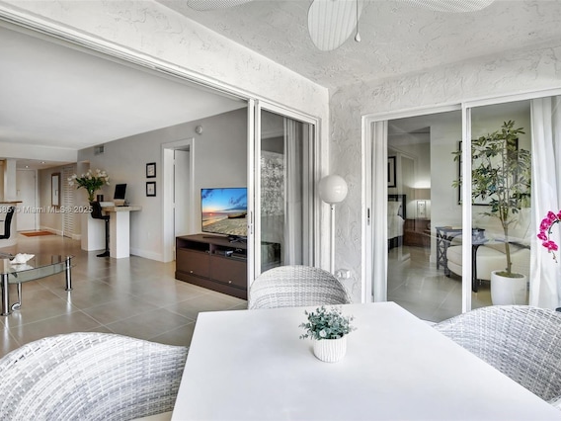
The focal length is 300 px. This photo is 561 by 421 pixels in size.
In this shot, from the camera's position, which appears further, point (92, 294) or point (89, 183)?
point (89, 183)

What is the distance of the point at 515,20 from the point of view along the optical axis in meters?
2.12

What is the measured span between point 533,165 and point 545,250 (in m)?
0.74

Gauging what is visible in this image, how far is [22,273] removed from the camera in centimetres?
331

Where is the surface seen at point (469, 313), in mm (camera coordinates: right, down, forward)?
(854, 466, 1361)

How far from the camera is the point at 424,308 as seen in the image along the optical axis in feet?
10.5

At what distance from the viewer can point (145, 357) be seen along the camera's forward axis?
1102 millimetres

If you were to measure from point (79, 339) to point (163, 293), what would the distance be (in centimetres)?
324

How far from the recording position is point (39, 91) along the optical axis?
3738 millimetres

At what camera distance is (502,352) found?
1.29 m

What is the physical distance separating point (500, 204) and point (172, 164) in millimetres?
5170

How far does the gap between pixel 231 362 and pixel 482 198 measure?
279 cm

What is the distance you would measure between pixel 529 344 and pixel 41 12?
2.70 metres

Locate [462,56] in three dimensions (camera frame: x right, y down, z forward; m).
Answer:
(1.61, -1.35, 2.66)

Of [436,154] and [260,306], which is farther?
[436,154]

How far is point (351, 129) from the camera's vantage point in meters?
3.46

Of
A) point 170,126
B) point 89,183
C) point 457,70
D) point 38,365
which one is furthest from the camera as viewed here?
point 89,183

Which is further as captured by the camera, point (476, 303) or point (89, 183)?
point (89, 183)

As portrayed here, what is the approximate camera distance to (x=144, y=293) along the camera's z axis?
4.04 m

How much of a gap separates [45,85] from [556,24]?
16.1 feet

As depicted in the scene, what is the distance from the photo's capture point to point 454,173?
9.58ft

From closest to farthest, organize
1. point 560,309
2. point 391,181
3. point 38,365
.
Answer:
point 38,365 < point 560,309 < point 391,181

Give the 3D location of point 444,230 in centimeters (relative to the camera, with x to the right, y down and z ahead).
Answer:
(164, 20, 301)
